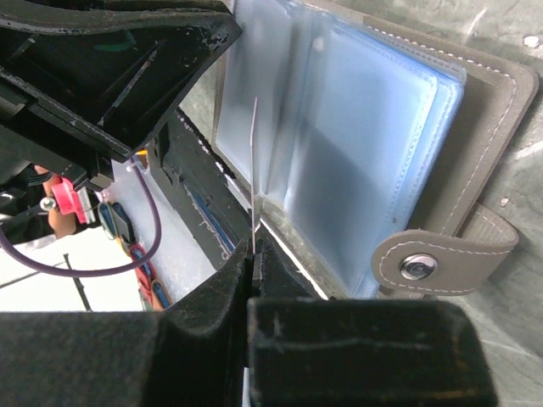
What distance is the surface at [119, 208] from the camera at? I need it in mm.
The camera is 702 mm from the surface at [119, 208].
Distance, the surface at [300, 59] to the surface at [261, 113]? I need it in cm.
Roughly 3.7 cm.
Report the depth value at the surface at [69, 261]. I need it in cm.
It's about 301.3 cm away.
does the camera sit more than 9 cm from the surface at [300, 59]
Yes.
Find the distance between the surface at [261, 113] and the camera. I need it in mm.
Estimated at 181 mm.
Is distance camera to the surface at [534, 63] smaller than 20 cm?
Yes.
